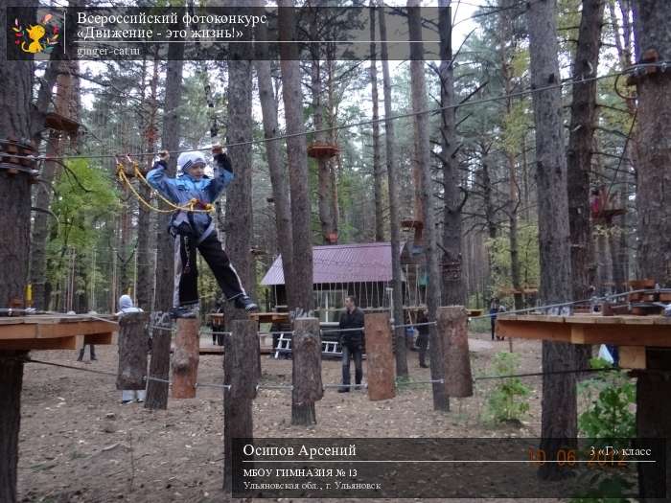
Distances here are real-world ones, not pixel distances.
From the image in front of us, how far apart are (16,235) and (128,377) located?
4.88ft

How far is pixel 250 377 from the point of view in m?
4.80

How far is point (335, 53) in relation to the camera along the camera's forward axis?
18.2 metres

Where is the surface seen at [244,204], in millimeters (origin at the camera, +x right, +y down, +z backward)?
(-1014, -526, -5785)

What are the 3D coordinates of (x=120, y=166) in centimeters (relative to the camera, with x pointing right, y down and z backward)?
(-181, -72, -434)

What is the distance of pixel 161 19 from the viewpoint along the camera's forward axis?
8.86m

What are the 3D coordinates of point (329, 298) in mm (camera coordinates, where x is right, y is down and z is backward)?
(-207, 1563, -17203)

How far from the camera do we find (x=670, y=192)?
3.69 m

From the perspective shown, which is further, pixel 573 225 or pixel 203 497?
pixel 573 225

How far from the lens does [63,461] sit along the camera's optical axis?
6.12 meters

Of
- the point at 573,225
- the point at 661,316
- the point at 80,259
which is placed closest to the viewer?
the point at 661,316

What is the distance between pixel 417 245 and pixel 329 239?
332cm

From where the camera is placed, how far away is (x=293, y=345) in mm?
4230

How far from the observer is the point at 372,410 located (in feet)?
28.8

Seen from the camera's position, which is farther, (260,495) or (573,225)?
(573,225)

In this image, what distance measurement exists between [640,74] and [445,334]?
7.81 feet

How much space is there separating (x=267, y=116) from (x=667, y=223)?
707cm

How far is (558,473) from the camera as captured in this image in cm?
552

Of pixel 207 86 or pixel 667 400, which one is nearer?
pixel 667 400

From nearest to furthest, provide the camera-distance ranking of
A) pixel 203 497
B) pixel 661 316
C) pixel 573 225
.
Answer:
pixel 661 316 → pixel 203 497 → pixel 573 225

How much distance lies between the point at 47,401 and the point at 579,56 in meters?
10.4

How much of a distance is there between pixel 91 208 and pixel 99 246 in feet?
34.6

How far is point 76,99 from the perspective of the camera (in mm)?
11531
